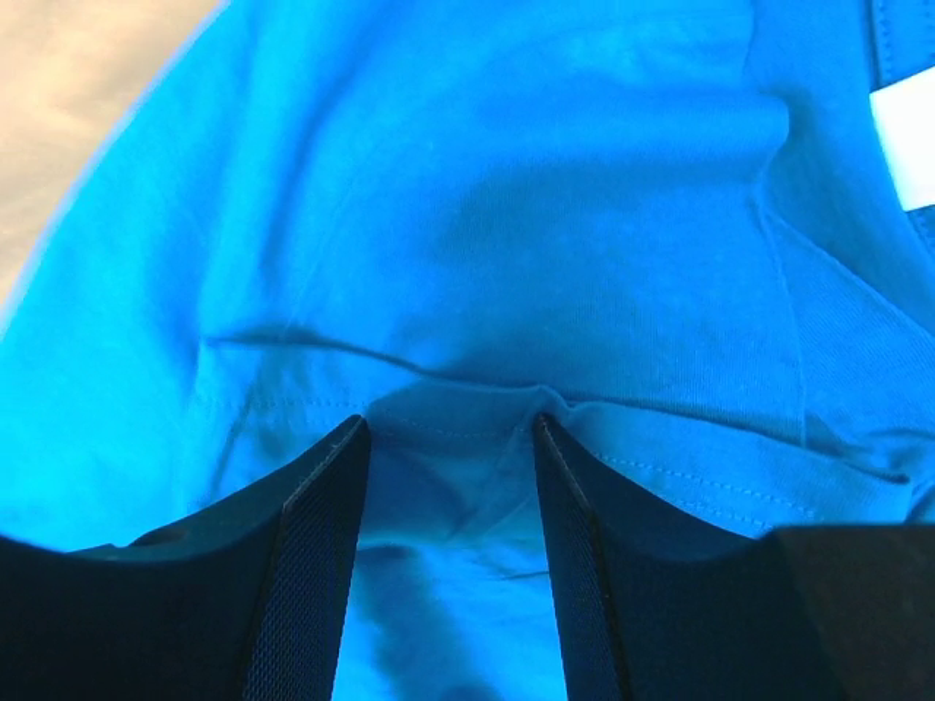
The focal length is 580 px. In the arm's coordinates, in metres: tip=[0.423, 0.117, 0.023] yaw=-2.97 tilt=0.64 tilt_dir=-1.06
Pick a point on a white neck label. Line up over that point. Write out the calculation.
White neck label: pixel (903, 105)
Going straight down, the gripper lands at: (454, 419)
Error right in the image ≈ 0.100 m
Error up in the image ≈ 0.077 m
Image right, in the arm's axes = (cos(yaw), sin(yaw)) = (cos(-2.97), sin(-2.97)) = (-0.985, -0.171)
Image up, in the arm's axes = (-sin(yaw), cos(yaw)) = (0.171, -0.985)
Move = error right × image right + error up × image up = 0.100 × (-0.985, -0.171) + 0.077 × (0.171, -0.985) = (-0.085, -0.093) m
Target = tip + move = (0.423, 0.117) + (-0.085, -0.093) = (0.338, 0.024) m
Length of the move = √((-0.085)² + (-0.093)²) = 0.126 m
Lined up before moving (within 0.02 m)? 0.126 ≥ 0.02, so no
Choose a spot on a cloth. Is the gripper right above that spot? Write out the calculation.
Cloth: pixel (453, 219)
Going straight down, the gripper lands at: (454, 419)
Error right in the image ≈ -0.001 m
Error up in the image ≈ 0.053 m
Image right, in the arm's axes = (cos(yaw), sin(yaw)) = (cos(-2.97), sin(-2.97)) = (-0.985, -0.171)
Image up, in the arm's axes = (-sin(yaw), cos(yaw)) = (0.171, -0.985)
Move = error right × image right + error up × image up = -0.001 × (-0.985, -0.171) + 0.053 × (0.171, -0.985) = (0.010, -0.052) m
Target = tip + move = (0.423, 0.117) + (0.010, -0.052) = (0.433, 0.065) m
Length of the move = √(0.010² + (-0.052)²) = 0.053 m
Lined up (within 0.02 m)? 0.053 ≥ 0.02, so no
